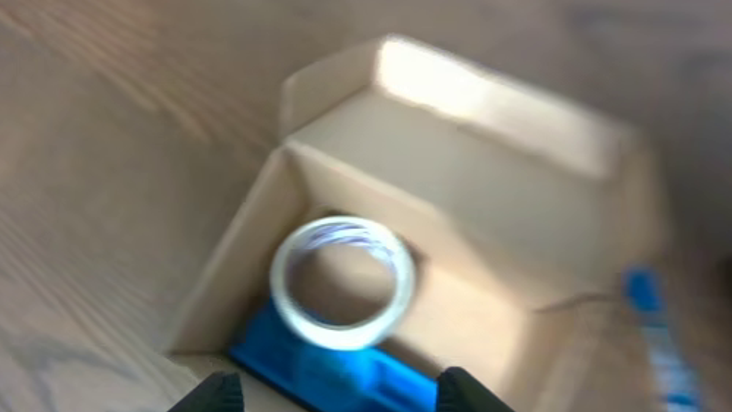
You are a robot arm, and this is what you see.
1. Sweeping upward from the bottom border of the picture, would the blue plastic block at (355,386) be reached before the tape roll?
yes
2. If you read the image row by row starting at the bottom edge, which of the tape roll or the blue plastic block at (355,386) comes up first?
the blue plastic block
